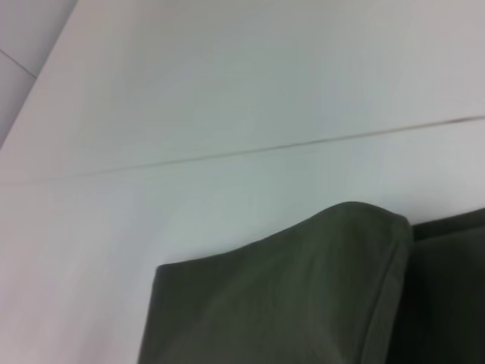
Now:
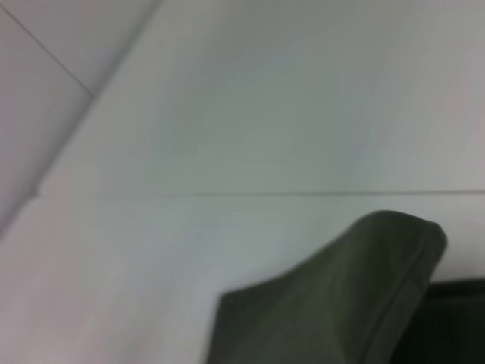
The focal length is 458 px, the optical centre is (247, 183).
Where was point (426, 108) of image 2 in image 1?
[376, 47]
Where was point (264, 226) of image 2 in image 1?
[217, 191]
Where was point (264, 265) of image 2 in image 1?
[218, 231]
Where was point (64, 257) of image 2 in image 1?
[14, 249]
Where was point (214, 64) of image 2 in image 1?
[158, 30]
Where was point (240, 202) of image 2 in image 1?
[191, 170]
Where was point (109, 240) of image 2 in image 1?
[59, 225]
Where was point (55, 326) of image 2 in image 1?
[9, 321]
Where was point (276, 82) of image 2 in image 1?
[223, 40]
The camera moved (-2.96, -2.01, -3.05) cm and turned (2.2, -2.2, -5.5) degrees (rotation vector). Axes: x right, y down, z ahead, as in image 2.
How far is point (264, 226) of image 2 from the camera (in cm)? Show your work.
Match in image 1: (217, 191)
Lens distortion: small
Without the rotation = (217, 191) rotated by (-2.2, 2.2, 5.5) degrees = (233, 206)
Disparity in x = 233 - 264 = -31 px
Pixels from centre = 233 - 247 = -14 px
Depth = (focal length * move right - pixels from centre * move ahead) / disparity = (458 * (-2.96) - (-14) * (-3.05)) / (-31) = (-1355.68 - 42.7) / (-31) = -1398.38 / (-31) = 45.1 cm
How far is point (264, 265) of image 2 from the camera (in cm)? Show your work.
Match in image 1: (218, 231)
Lens distortion: small
Without the rotation = (218, 231) rotated by (-2.2, 2.2, 5.5) degrees = (230, 247)
Disparity in x = 230 - 264 = -34 px
Pixels from centre = 230 - 247 = -17 px
Depth = (focal length * move right - pixels from centre * move ahead) / disparity = (458 * (-2.96) - (-17) * (-3.05)) / (-34) = (-1355.68 - 51.85) / (-34) = -1407.53 / (-34) = 41.4 cm
